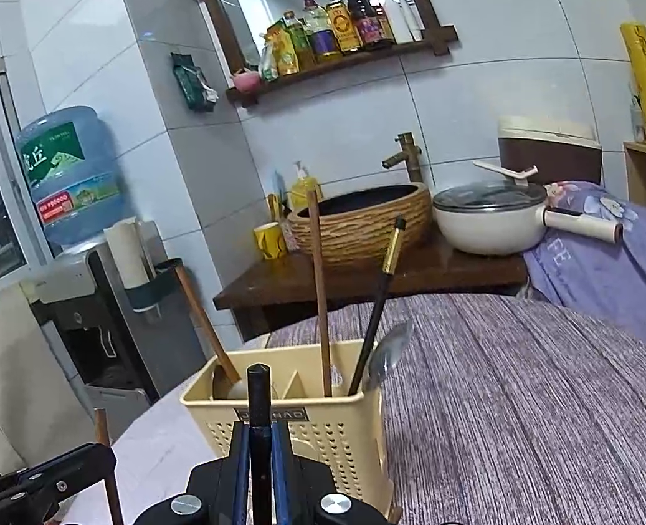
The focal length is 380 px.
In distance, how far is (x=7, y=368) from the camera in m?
0.79

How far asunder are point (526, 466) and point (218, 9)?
4.833ft

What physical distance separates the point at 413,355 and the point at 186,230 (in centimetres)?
75.9

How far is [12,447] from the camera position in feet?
2.40

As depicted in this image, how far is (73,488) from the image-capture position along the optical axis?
124mm

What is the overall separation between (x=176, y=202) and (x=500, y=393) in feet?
3.03

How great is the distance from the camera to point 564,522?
212 mm

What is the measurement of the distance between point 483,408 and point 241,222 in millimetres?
968

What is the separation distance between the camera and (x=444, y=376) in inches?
17.75

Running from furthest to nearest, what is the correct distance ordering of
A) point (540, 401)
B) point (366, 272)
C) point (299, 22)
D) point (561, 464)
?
point (299, 22) → point (366, 272) → point (540, 401) → point (561, 464)

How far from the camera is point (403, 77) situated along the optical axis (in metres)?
1.08

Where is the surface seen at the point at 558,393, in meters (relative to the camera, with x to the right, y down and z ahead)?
(0.276, 0.131, 0.360)

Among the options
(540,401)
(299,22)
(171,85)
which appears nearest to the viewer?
(540,401)

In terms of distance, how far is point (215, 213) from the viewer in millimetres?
1085

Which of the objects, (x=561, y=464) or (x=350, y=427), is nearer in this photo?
(x=350, y=427)

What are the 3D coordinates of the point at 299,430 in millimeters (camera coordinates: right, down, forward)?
(-14, 110, 236)

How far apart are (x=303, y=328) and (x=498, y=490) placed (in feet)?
1.44

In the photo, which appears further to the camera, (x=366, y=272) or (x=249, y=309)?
(x=249, y=309)

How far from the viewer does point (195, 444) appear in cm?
42.4

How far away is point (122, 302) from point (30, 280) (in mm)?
360

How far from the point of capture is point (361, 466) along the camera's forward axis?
0.24 m

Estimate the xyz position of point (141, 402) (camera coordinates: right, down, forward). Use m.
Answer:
(-0.505, 0.383, 0.933)

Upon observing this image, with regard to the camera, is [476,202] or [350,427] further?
[476,202]
